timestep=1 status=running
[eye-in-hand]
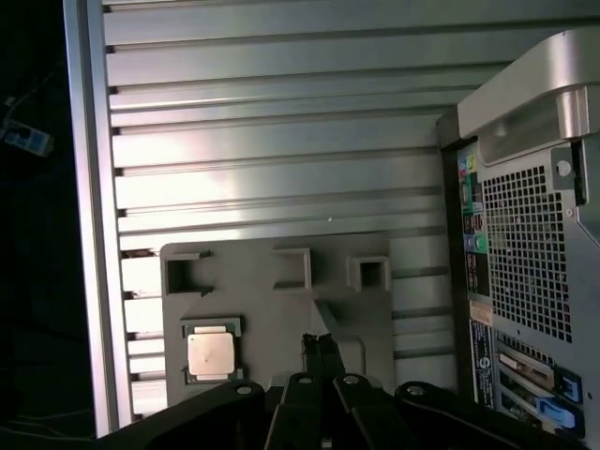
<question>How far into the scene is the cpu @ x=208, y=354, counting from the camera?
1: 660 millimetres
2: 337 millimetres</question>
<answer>2</answer>
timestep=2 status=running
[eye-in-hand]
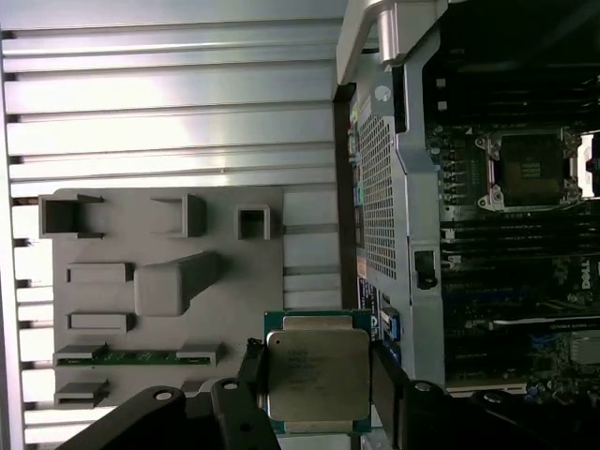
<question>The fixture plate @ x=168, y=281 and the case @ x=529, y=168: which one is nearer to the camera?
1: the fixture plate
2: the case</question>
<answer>1</answer>
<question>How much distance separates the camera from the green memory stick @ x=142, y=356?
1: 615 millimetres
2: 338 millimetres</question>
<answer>2</answer>
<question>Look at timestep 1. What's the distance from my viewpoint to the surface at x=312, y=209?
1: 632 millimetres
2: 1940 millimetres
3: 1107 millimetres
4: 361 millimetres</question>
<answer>4</answer>
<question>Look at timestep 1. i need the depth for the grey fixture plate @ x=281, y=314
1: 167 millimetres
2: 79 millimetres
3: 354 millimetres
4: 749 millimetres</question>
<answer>3</answer>
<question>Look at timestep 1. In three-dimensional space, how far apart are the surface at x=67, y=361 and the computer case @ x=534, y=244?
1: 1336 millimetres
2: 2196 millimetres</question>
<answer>1</answer>
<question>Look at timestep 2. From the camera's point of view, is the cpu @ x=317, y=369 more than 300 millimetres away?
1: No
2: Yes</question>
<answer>1</answer>
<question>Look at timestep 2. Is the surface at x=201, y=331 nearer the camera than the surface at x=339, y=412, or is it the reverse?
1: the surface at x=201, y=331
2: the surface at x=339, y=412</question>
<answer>2</answer>
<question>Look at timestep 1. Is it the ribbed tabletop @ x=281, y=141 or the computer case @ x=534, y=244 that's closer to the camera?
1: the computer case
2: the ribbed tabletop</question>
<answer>1</answer>
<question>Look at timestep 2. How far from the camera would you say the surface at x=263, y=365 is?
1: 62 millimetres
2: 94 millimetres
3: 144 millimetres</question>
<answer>3</answer>
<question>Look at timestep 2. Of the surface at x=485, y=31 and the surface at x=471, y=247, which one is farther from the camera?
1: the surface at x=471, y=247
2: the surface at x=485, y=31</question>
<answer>1</answer>
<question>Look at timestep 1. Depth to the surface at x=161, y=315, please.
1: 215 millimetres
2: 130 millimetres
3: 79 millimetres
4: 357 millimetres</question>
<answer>4</answer>
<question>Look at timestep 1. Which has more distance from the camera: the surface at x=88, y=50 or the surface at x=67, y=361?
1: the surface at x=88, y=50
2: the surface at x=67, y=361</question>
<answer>2</answer>
